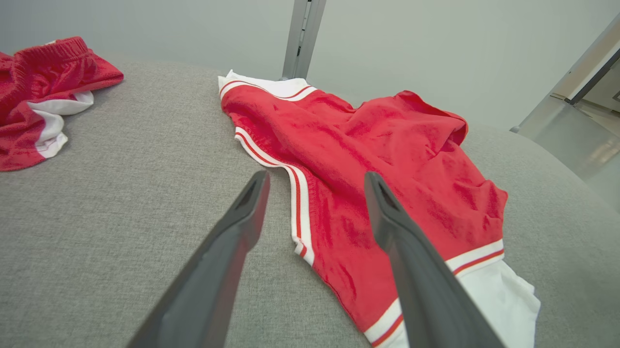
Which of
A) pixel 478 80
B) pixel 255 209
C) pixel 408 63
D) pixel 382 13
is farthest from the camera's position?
pixel 478 80

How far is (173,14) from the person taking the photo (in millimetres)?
570

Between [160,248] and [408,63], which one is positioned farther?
[408,63]

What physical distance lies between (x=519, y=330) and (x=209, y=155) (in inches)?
12.28

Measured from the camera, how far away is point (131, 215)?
0.560 feet

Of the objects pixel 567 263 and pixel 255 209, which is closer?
pixel 255 209

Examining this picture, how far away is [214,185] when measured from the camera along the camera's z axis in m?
0.205

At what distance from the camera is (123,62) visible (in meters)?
0.327

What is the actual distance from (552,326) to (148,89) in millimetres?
490

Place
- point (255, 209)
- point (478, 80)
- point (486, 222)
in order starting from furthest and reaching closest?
point (478, 80)
point (486, 222)
point (255, 209)

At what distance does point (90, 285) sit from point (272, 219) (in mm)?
122

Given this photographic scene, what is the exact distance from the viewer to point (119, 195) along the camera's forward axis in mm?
178

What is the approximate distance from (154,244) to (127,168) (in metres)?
0.078

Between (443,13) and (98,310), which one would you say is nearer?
(98,310)

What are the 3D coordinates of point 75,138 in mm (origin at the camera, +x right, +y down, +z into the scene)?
(-212, -25, 205)

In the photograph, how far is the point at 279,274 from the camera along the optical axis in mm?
169

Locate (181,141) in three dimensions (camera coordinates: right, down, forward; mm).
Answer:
(-127, -24, 233)

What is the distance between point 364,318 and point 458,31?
32.88 inches

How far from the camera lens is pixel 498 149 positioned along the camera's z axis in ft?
1.382

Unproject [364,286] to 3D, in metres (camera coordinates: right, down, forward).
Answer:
(0.039, 0.088, 0.171)

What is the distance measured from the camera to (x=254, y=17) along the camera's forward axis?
0.601 m

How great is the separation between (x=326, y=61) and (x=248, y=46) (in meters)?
0.226

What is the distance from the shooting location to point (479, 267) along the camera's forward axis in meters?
0.206
